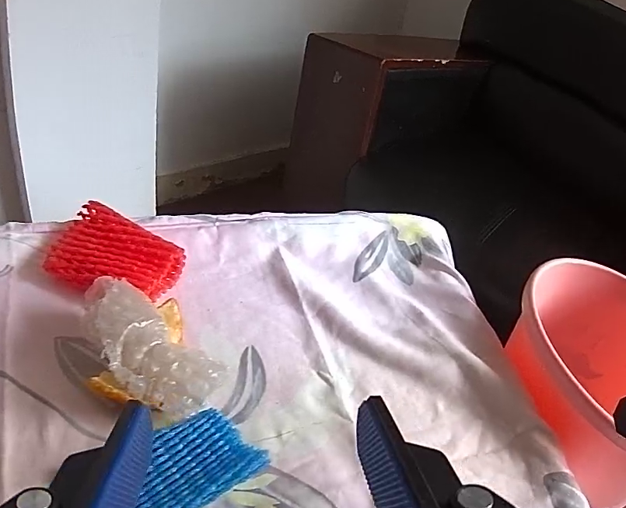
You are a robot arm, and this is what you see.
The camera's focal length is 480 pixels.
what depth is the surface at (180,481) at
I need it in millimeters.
212 millimetres
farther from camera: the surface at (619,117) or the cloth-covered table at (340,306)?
the surface at (619,117)
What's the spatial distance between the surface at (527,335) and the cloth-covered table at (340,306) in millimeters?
143 millimetres
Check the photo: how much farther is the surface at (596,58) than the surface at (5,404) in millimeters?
722 millimetres
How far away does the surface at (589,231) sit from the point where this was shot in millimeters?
847 millimetres
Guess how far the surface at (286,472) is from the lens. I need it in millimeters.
240 millimetres
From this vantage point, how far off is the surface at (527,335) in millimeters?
325 millimetres
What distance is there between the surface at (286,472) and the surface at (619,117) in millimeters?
1114 millimetres
